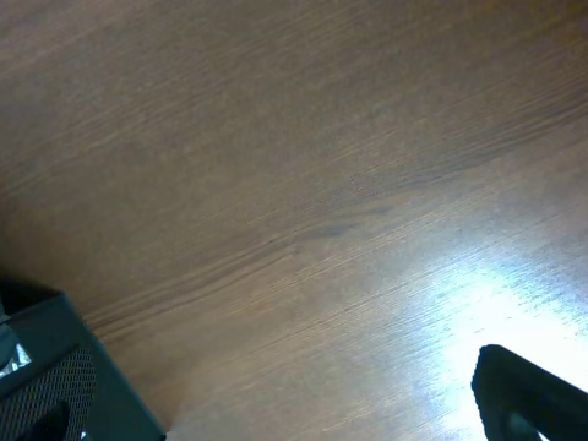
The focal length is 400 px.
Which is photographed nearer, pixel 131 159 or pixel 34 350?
pixel 34 350

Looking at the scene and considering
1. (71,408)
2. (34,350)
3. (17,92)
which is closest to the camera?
(71,408)

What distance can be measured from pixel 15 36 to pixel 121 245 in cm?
22.1

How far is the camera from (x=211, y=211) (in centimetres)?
38.5

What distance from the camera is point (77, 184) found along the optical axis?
37.8 cm

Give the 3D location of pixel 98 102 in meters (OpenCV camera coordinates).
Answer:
(-0.187, -0.113, 0.372)

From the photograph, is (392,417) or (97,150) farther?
(392,417)

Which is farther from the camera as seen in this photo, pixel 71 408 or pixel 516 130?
pixel 516 130

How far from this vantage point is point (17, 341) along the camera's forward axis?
12.13 inches

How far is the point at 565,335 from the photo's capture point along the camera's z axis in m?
0.410

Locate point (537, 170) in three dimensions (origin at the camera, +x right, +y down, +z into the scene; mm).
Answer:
(239, -49, 395)

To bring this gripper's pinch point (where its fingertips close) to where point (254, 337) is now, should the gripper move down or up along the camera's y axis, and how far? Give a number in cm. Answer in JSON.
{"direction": "down", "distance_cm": 8.3}

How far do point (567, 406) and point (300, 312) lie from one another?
339 mm

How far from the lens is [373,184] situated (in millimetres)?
389

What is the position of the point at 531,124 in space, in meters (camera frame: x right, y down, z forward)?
(0.231, -0.094, 0.391)

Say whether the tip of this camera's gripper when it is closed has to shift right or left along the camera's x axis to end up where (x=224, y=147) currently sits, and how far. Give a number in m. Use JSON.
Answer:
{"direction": "left", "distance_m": 0.064}

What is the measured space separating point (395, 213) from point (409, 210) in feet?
0.049

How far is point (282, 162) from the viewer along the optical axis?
0.384 m

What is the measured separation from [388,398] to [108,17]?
18.28 inches

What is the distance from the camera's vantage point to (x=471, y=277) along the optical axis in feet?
1.316

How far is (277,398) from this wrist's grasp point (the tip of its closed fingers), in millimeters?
343

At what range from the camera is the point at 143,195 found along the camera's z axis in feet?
1.251

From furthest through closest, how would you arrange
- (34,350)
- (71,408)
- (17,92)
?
(17,92), (34,350), (71,408)

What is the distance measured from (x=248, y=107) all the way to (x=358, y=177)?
0.125 metres

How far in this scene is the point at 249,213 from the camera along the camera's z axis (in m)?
0.387

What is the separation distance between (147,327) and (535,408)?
14.90 inches

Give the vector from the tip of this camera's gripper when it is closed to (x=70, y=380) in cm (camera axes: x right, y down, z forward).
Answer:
(-4.5, 0.0, -1.1)
